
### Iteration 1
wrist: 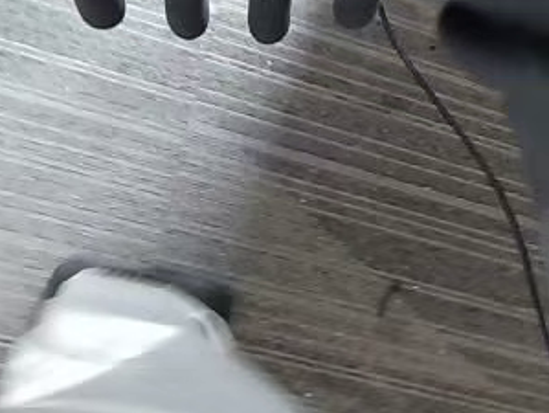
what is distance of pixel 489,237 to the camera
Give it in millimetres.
711 mm

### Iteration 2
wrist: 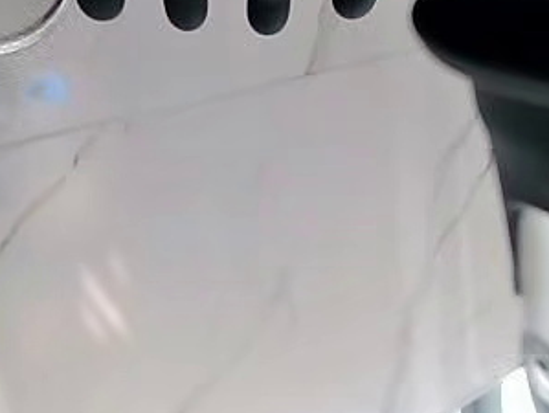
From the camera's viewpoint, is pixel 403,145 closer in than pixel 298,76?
no
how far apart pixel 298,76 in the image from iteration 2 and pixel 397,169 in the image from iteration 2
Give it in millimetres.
282 mm
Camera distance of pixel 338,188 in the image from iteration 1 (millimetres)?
674 mm
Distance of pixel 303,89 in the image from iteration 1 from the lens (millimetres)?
664 mm
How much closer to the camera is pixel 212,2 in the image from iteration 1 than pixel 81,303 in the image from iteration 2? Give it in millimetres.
199 mm
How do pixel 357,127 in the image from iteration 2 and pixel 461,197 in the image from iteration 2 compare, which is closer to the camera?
pixel 357,127 in the image from iteration 2
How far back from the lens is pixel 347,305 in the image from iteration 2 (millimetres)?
1090 mm
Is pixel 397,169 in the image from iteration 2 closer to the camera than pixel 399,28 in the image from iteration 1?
no
